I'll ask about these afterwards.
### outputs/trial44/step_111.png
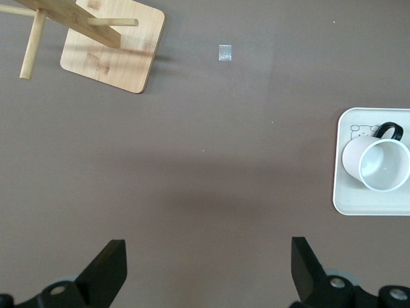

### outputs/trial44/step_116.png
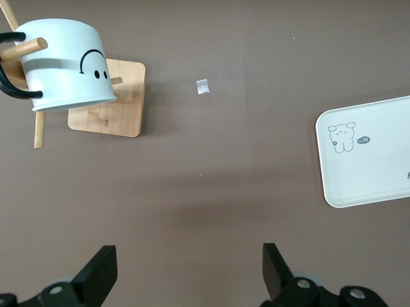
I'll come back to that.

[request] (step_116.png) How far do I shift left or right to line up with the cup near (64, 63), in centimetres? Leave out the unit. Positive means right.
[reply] -13
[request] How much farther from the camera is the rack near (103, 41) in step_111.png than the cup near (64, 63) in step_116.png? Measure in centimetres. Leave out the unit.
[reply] 23
